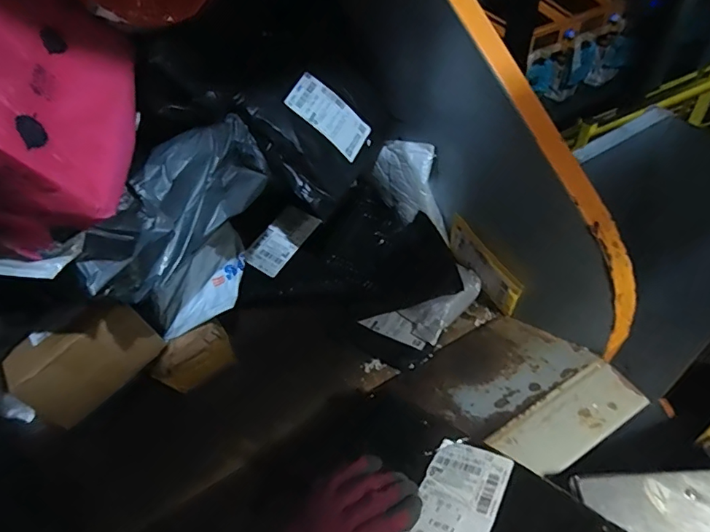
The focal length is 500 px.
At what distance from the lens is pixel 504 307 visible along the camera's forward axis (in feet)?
2.412

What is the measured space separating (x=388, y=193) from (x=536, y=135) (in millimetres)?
287

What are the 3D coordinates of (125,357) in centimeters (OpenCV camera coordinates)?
(-28.7, 11.4, 61.9)

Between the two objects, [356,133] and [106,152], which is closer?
[106,152]

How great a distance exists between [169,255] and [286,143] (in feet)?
0.694

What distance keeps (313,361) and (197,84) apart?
1.320 ft

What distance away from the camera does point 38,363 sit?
0.570 m

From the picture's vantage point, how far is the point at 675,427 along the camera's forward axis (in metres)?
1.912

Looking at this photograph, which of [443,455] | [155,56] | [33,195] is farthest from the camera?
[155,56]

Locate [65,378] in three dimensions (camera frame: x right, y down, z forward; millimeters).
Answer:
(-339, 132, 580)

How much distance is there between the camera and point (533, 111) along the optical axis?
1.914 ft

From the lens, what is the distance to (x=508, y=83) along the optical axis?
590 mm

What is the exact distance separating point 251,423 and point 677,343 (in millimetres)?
1304

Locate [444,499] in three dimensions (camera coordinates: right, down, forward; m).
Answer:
(0.083, 0.218, 0.462)

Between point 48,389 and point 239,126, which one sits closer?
point 48,389

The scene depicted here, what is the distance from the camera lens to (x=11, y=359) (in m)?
0.590

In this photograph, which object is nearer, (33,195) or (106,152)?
(33,195)

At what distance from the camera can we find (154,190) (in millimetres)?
565

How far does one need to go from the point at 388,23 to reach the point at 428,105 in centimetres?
16.2

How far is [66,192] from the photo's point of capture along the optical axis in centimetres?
40.3

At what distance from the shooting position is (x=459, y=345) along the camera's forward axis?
2.413ft

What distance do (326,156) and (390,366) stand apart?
0.317m

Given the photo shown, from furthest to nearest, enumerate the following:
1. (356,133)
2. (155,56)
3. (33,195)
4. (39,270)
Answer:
(356,133), (155,56), (39,270), (33,195)
